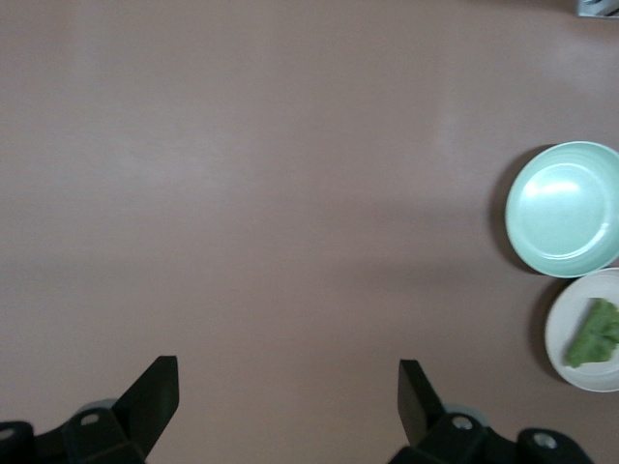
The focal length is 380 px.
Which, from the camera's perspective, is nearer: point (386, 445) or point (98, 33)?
point (98, 33)

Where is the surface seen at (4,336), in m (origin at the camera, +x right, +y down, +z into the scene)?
(-0.462, 0.151, 0.558)

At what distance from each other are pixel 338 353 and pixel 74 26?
598 mm

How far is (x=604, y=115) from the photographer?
1.798 ft

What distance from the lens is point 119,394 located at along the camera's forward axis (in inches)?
22.64

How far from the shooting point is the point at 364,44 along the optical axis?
20.61 inches

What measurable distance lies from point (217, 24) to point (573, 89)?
1.700ft

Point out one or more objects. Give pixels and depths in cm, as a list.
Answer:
- beige plate (566,333): 58.1 cm

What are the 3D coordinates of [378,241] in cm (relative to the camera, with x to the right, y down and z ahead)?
(9.9, 0.7, 56.0)

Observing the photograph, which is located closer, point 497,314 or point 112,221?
point 112,221

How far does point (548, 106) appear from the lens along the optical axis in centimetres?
54.3

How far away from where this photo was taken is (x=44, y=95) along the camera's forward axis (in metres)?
0.517

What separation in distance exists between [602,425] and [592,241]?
0.311m

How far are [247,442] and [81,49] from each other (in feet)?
2.059

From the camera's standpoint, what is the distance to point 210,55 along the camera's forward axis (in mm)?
518

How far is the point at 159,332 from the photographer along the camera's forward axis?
0.565 m

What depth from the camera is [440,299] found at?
0.575m
